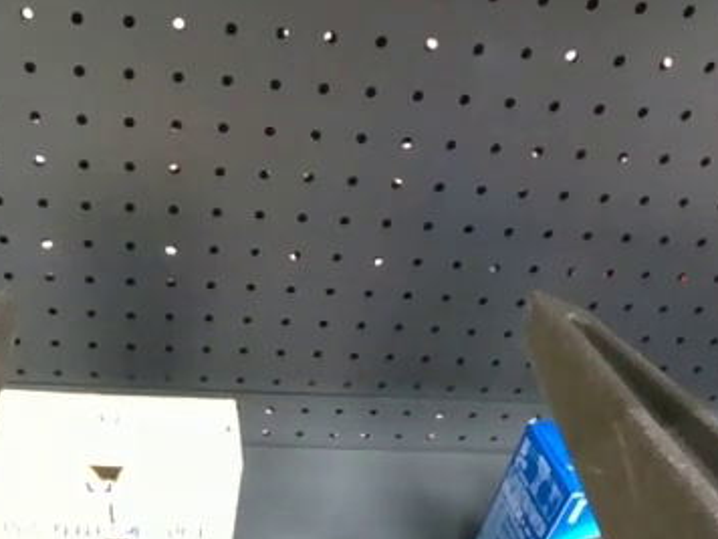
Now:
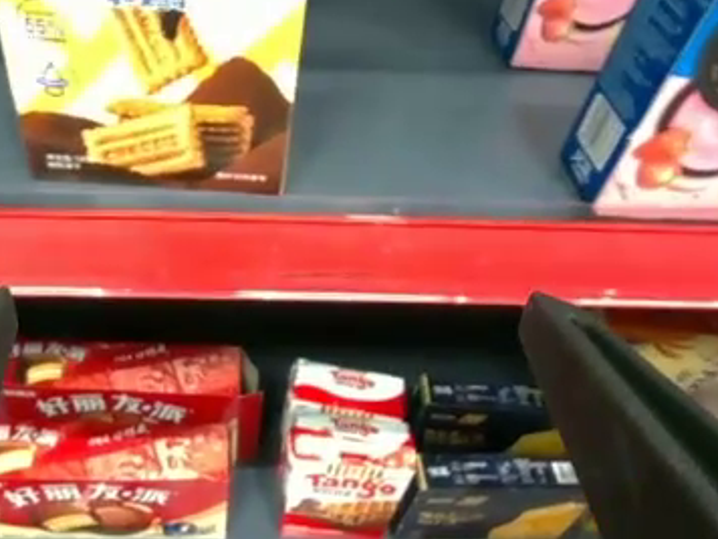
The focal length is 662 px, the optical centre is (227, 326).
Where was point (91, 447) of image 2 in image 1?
out of view
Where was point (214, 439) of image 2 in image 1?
out of view
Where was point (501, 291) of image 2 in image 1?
out of view
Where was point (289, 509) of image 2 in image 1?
out of view
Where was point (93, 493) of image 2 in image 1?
out of view
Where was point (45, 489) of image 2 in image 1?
out of view
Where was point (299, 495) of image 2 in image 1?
out of view
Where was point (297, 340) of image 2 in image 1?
out of view
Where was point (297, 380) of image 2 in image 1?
out of view
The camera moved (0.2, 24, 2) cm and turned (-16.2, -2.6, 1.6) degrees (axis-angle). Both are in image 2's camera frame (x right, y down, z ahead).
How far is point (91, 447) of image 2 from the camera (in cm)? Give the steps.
Same point in image 1: out of view, so can't triangulate
Estimated depth ≈ 59.6 cm
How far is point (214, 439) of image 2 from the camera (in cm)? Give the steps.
Same point in image 1: out of view, so can't triangulate
Estimated depth ≈ 60.4 cm
